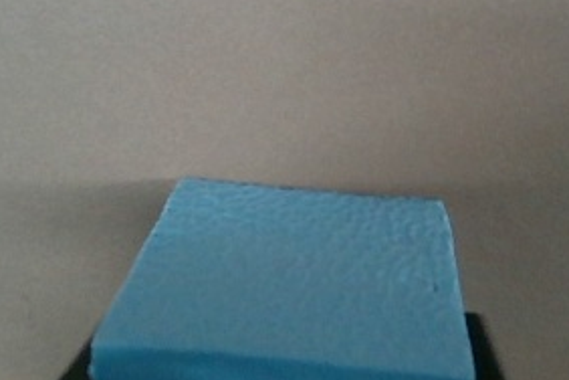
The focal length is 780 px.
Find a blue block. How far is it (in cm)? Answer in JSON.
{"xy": [281, 362], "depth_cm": 12.0}
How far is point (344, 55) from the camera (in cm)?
15.4
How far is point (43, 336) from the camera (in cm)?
17.6
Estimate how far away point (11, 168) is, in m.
0.163
